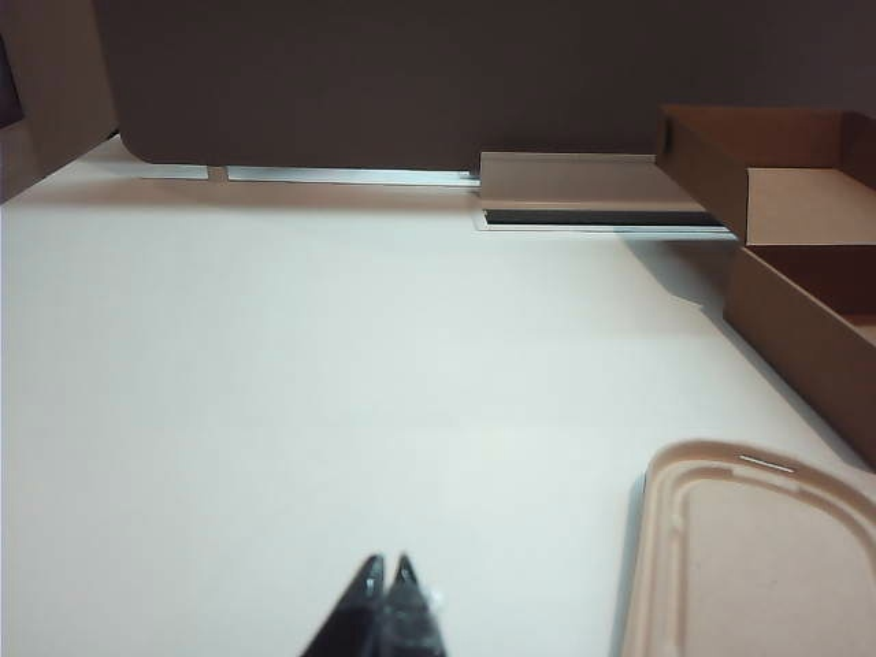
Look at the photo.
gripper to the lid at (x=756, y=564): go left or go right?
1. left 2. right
2
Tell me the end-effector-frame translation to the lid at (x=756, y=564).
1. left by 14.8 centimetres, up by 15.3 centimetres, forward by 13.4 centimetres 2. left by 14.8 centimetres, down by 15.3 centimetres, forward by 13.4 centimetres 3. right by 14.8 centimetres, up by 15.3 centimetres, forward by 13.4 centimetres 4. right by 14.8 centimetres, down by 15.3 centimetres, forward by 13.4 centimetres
4
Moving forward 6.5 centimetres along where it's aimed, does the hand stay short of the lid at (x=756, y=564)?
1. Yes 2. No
1
